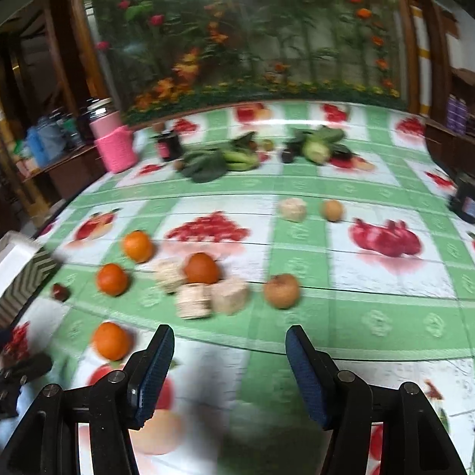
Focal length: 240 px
If this photo were rotated 180 degrees, would the orange at x=112, y=341 end up right of centre? yes
If this image were mirrored left-to-right, would the orange at x=112, y=341 then be to the left or right of the small brown fruit at x=332, y=210? right
